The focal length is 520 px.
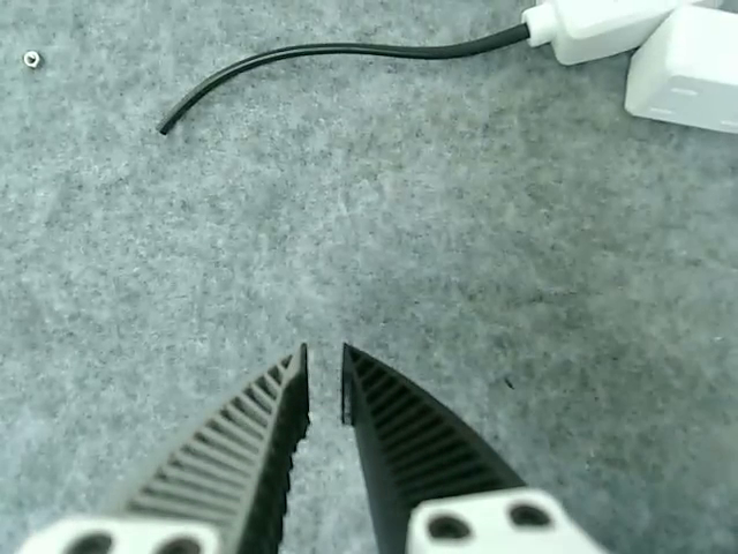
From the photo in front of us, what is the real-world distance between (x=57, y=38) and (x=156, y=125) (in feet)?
0.170

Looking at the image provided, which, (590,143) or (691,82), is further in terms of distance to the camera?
(590,143)

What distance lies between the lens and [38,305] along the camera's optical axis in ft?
0.588

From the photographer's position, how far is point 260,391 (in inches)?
4.16

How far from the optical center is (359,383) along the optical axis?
0.107m

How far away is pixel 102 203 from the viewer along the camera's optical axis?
0.181 metres

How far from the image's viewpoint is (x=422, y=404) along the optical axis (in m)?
0.100

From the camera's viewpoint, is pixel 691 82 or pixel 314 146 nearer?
pixel 691 82

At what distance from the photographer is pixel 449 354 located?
0.167m

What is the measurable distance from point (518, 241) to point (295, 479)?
0.343 ft

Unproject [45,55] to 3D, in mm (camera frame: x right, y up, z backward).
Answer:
(-116, 80, -188)

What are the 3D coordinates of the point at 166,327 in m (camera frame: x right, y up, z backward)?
(-0.067, -0.017, -0.175)

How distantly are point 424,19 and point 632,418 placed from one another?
0.146 m

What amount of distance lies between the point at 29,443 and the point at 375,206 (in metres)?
0.141

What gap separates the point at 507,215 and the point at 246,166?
8.9cm

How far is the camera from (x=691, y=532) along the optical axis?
6.14 inches

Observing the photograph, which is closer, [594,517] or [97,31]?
[594,517]

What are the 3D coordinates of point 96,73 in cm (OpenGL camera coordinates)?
(-9.7, 7.3, -18.6)

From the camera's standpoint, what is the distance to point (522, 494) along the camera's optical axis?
2.91 inches

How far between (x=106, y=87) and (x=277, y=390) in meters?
0.141

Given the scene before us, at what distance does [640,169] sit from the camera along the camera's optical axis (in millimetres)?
168
